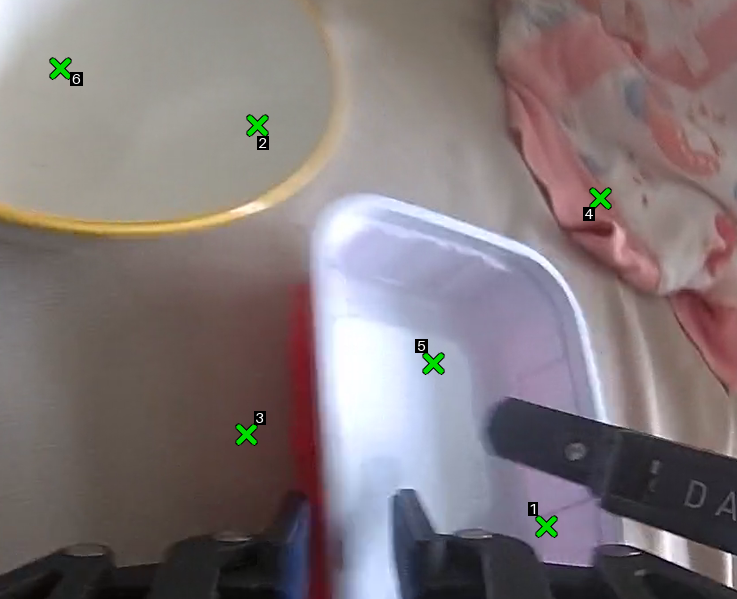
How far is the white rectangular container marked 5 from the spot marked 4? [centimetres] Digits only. 21.3
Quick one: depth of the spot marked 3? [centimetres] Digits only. 18.7
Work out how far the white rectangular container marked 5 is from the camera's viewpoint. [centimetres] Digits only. 21.1
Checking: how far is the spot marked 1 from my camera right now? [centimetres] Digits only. 19.5
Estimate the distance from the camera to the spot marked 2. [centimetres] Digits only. 18.2
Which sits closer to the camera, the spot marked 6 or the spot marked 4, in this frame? spot marked 6
